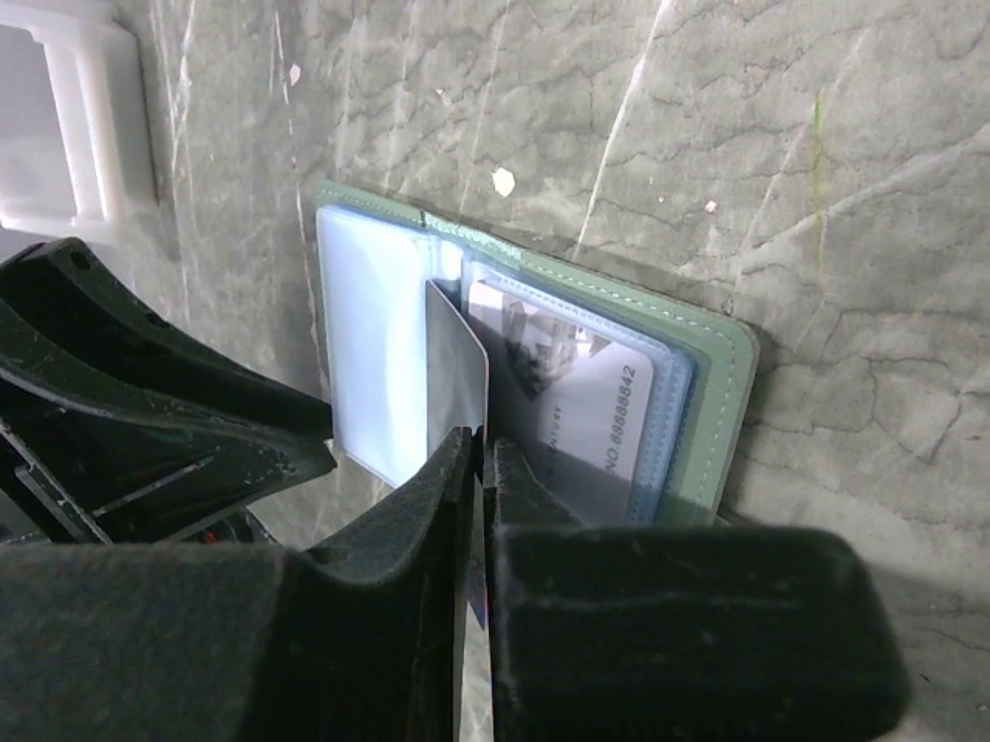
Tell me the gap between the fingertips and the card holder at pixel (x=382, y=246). 6.8 centimetres
